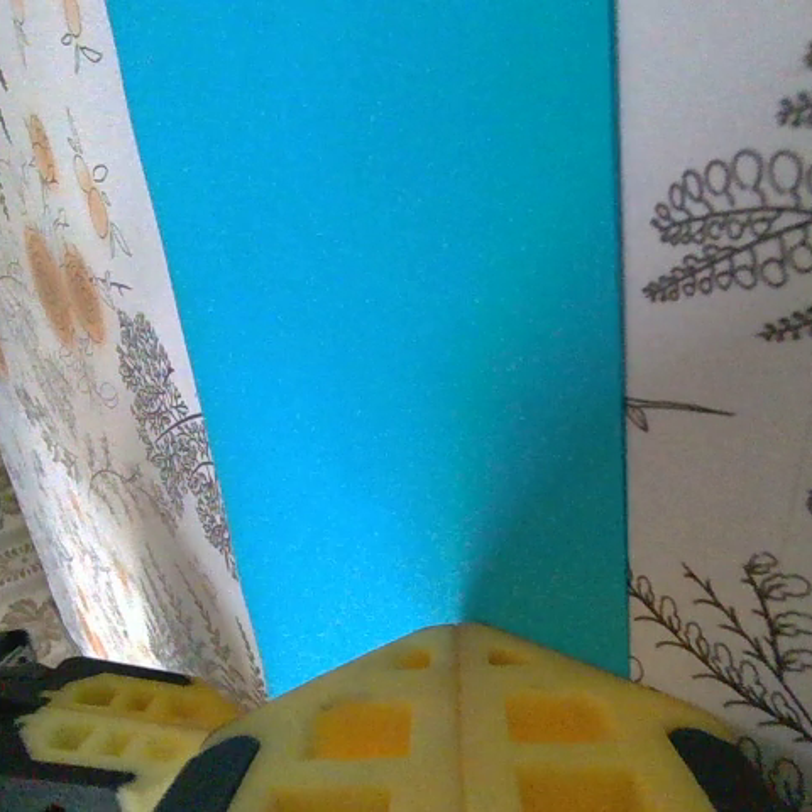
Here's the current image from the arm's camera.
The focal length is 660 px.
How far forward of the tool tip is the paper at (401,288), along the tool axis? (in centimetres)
0.8 centimetres
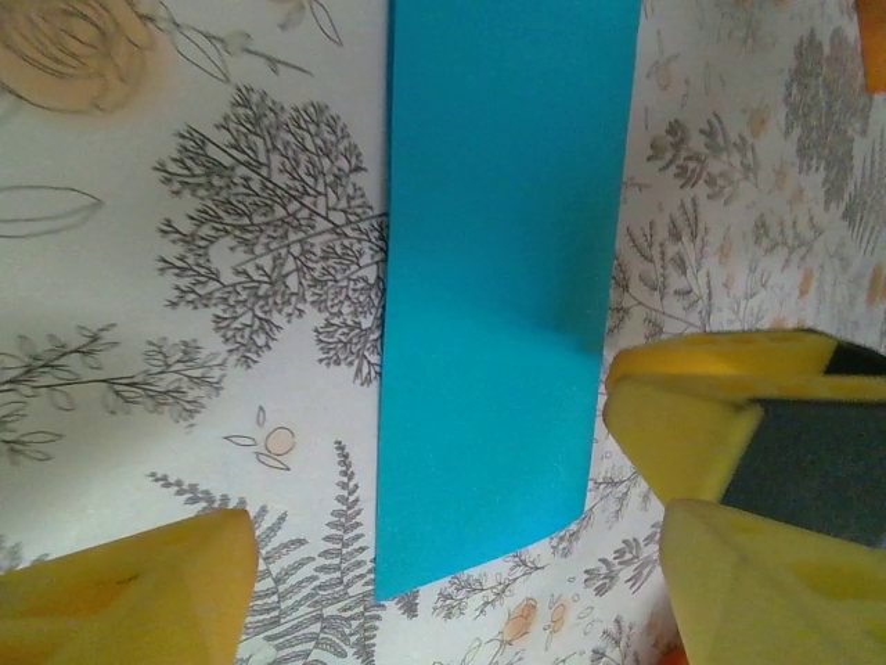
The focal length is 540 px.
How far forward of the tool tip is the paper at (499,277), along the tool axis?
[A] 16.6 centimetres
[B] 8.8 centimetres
[B] 8.8 centimetres
